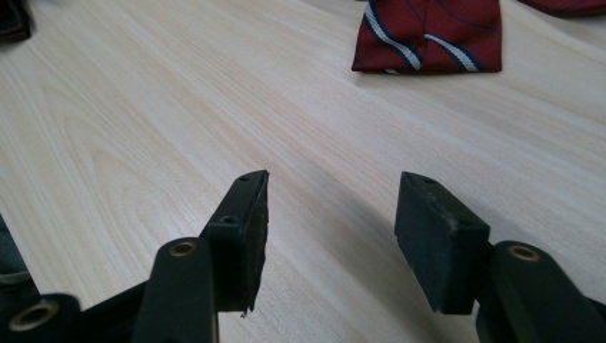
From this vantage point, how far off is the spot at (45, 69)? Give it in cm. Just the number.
22.9
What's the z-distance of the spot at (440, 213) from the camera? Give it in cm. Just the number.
7.3
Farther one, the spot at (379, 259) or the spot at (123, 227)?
spot at (123, 227)
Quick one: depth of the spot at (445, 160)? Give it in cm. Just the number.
13.0
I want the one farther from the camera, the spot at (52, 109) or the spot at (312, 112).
spot at (52, 109)
